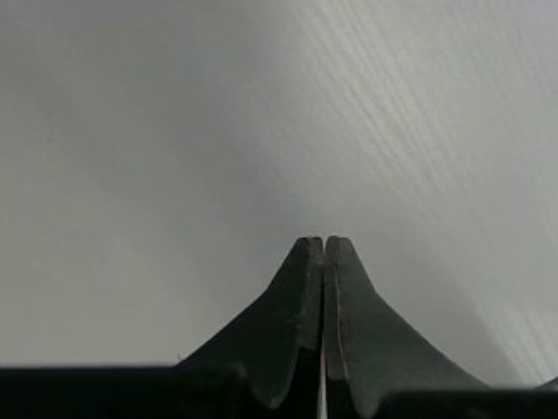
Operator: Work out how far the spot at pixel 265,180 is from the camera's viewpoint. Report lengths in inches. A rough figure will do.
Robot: Approximately 12 inches.
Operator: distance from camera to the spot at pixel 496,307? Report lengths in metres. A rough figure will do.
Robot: Depth: 0.35 metres.
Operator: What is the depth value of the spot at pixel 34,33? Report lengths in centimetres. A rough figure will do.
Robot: It's about 29 centimetres away.
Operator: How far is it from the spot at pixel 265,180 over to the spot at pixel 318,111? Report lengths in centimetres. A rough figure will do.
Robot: About 4 centimetres.
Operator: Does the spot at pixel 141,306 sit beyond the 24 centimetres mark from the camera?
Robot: yes
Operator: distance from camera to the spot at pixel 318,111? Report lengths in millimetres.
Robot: It's roughly 304 millimetres from the lens.
